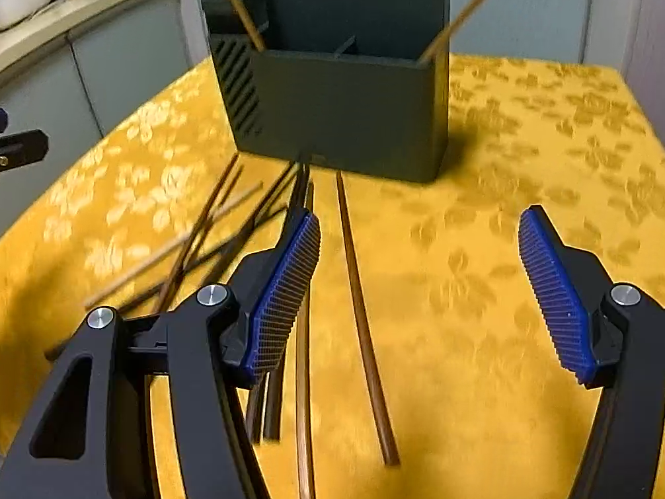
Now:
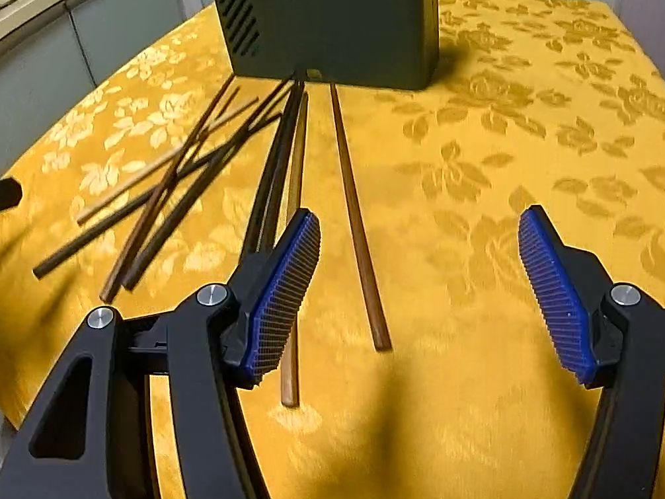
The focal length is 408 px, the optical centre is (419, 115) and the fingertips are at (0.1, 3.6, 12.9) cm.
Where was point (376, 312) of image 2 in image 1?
[383, 423]
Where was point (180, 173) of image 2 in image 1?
[186, 267]
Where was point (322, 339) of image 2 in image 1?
[335, 452]
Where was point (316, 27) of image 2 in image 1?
[322, 117]
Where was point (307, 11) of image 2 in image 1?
[313, 101]
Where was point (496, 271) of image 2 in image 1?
[499, 391]
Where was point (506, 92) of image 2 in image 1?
[514, 189]
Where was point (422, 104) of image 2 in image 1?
[430, 202]
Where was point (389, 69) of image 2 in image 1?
[396, 161]
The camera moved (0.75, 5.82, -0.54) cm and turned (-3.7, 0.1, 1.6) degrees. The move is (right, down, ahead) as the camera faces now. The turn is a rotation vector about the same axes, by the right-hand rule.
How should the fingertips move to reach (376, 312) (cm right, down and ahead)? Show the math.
In image 1: (383, 423)
Lens distortion: too large to triangulate
Depth by eye: about 17.9 cm
Right of the camera: about -2.1 cm
Down from the camera: about 9.5 cm
Offset = (right, down, depth) - fingertips = (-2.1, 9.5, 17.9) - (0.1, 3.6, 12.9) = (-2.2, 5.9, 5.0) cm
If I closed now, would that point be between the fingertips? no
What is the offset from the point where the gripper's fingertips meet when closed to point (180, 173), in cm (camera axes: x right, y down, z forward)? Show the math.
In image 1: (186, 267)
Lens distortion: too large to triangulate
Depth by eye: about 26.3 cm
Right of the camera: about -17.8 cm
Down from the camera: about 4.3 cm
Offset = (right, down, depth) - fingertips = (-17.8, 4.3, 26.3) - (0.1, 3.6, 12.9) = (-17.9, 0.7, 13.4) cm
If I closed now, would that point be between the fingertips? no
